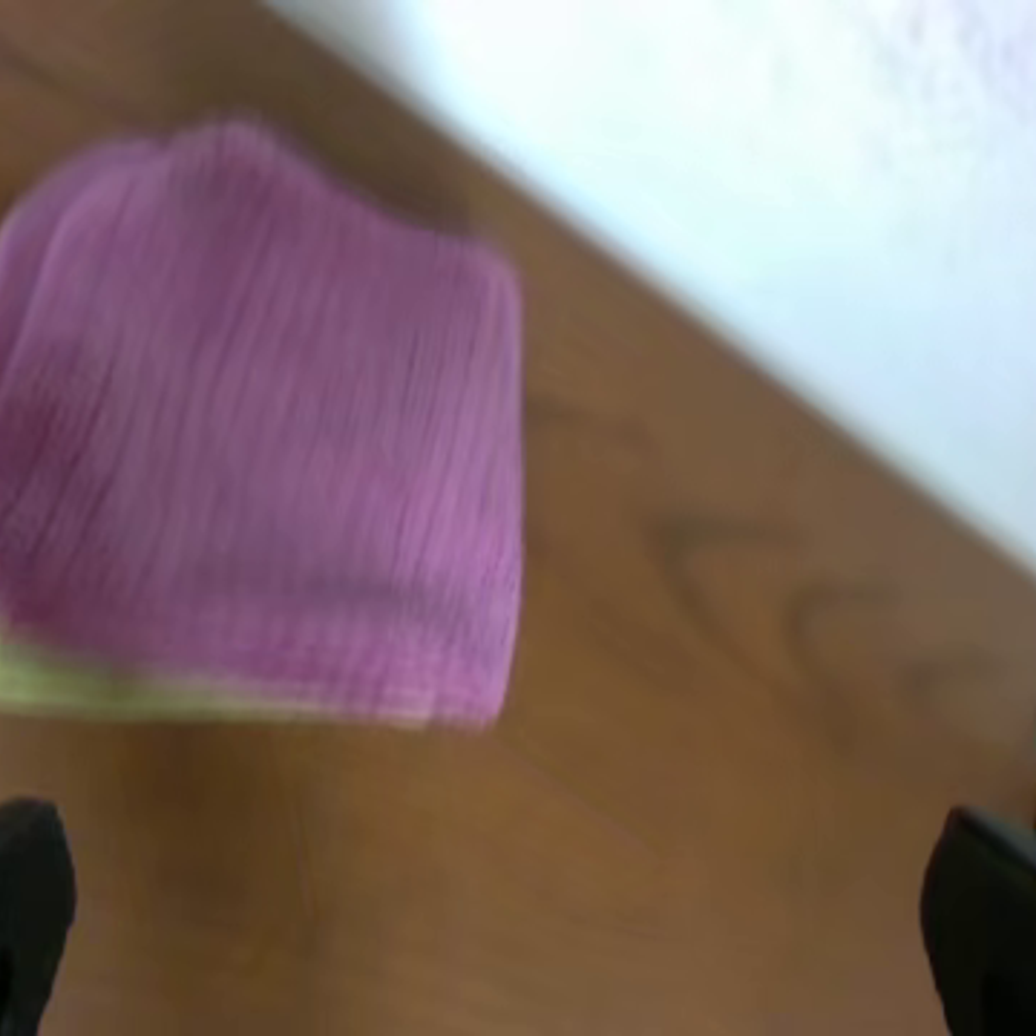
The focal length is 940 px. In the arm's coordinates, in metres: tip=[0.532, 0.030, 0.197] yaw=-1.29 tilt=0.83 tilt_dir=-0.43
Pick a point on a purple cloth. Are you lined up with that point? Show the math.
Purple cloth: at (228, 493)
Where the gripper would land if lowered vertically: (56, 716)
Offset right in the picture ≈ 0.024 m
Offset up in the picture ≈ 0.058 m
Picture right, in the arm's axes = (cos(yaw), sin(yaw)) = (cos(-1.29), sin(-1.29)) = (0.277, -0.961)
Picture up, in the arm's axes = (-sin(yaw), cos(yaw)) = (0.961, 0.277)
Move = offset right × picture right + offset up × picture up = 0.024 × (0.277, -0.961) + 0.058 × (0.961, 0.277) = (0.062, -0.007) m
Goal = tip + move = (0.532, 0.030) + (0.062, -0.007) = (0.594, 0.023) m
Distance to move = √(0.062² + (-0.007)²) = 0.062 m
Lined up (within 0.02 m)? 0.062 ≥ 0.02, so no
